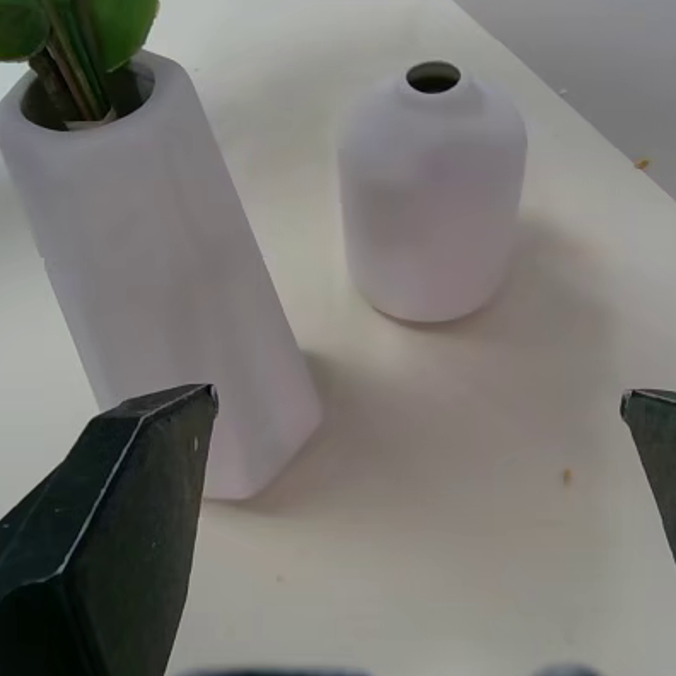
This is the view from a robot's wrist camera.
### Quick one: the shorter vase at 431,186 or the taller vase at 152,255, which is farther out from the camera? Tell me briefly.
the shorter vase

